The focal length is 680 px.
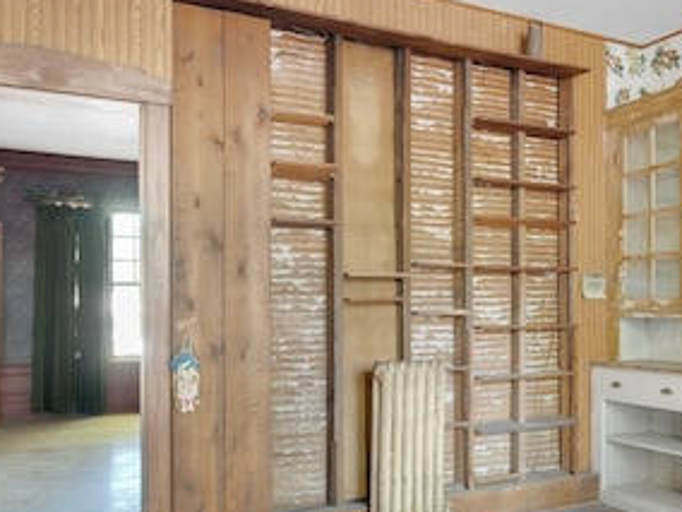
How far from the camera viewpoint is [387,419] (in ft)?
10.9

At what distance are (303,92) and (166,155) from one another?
79cm

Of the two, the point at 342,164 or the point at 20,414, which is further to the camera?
the point at 20,414

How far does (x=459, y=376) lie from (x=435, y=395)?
0.36 meters

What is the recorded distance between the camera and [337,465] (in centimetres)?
333

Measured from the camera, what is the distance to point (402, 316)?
359 centimetres

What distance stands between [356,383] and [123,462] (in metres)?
2.70

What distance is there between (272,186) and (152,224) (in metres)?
0.64

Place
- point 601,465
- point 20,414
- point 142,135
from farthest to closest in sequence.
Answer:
point 20,414 > point 601,465 > point 142,135

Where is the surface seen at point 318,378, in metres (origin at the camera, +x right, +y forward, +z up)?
(-0.11, 3.42, -0.63)

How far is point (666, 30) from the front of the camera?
4.18 m

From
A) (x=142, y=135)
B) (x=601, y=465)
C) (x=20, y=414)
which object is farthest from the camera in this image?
(x=20, y=414)

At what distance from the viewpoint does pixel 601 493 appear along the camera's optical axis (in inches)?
155

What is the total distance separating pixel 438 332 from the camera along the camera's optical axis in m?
3.73

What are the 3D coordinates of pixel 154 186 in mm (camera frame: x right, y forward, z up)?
(-816, 3124, 292)

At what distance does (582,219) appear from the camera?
4.18 meters

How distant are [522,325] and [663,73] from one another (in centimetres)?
185

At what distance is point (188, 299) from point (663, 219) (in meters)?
2.78

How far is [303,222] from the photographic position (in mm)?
3416

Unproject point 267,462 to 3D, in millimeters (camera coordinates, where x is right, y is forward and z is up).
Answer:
(-348, 3215, -1000)

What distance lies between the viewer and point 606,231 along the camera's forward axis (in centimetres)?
427

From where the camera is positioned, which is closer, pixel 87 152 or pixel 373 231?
pixel 373 231
